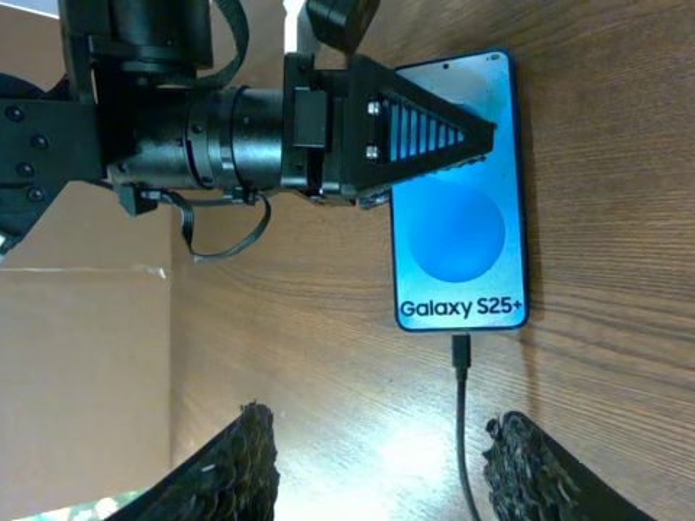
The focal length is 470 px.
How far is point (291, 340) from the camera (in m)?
0.488
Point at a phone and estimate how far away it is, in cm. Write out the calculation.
Pixel: (456, 207)
Edge pixels: (391, 195), (521, 188)
Apparent size = √((521 − 391)² + (195 − 188)²) = 130 px
Real size ≈ 7.8 cm
Depth = focal length × real size / apparent size = 470 × 7.8 / 130 = 28.2 cm
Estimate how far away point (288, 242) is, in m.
0.494
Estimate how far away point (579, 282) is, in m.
0.238
